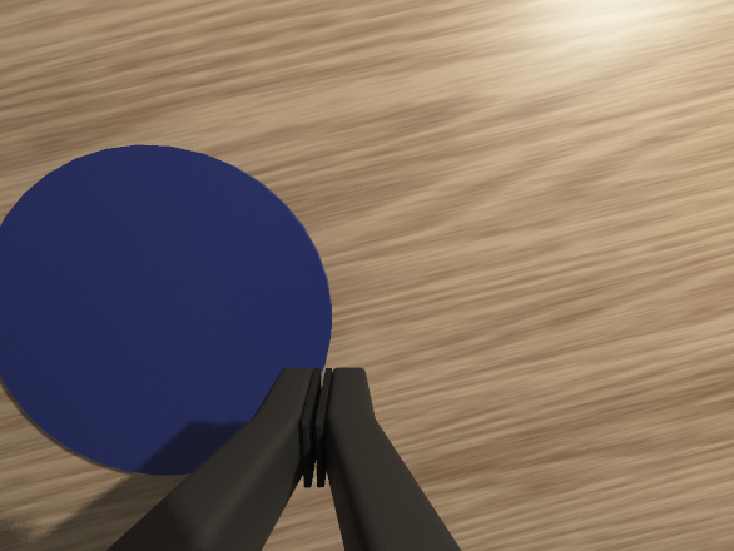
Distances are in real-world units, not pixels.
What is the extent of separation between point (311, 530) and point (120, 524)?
6.4 cm

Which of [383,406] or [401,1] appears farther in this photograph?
[383,406]

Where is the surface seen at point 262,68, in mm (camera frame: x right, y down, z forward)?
(-31, -61, 127)

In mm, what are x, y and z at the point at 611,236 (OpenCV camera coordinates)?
(80, -13, 138)

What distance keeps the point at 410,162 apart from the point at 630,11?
8.0cm

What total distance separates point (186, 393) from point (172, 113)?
0.282ft

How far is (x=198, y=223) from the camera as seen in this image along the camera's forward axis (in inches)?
5.13

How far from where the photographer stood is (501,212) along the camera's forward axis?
0.446 feet

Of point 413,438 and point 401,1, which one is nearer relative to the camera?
point 401,1

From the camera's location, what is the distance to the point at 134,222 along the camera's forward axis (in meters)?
0.130

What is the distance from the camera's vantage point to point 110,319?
13.5cm

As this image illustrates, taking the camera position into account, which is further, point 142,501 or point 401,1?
point 142,501

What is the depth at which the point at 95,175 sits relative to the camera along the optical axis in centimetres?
12.7

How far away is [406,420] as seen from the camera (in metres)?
0.148

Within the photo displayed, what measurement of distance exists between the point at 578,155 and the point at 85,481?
193 millimetres

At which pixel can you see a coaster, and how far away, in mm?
[150, 304], 134 mm

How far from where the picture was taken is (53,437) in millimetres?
145

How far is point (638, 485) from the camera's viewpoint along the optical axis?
155 millimetres
